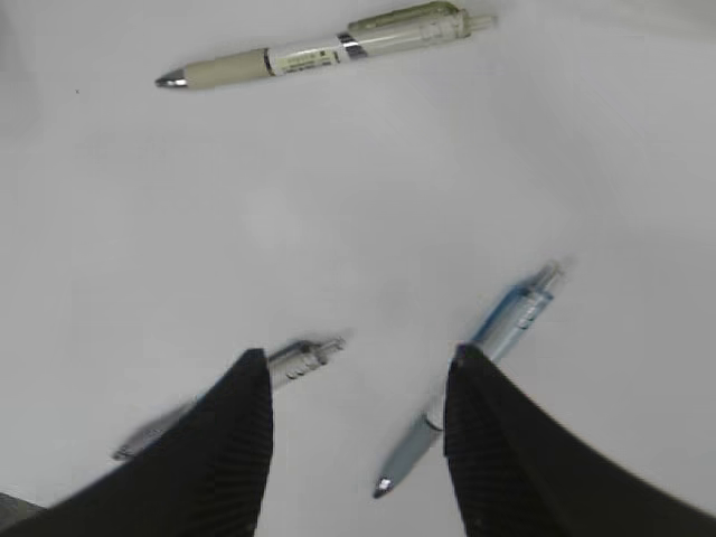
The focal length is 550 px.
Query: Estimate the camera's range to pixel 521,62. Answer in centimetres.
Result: 22.5
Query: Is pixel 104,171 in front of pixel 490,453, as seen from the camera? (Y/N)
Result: N
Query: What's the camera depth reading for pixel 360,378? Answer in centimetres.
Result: 27.4
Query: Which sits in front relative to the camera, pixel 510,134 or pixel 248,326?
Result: pixel 510,134
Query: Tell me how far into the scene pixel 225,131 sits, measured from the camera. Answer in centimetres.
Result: 25.4
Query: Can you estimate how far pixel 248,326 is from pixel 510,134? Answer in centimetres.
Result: 15.5
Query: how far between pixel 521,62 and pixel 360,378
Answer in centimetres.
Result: 16.3
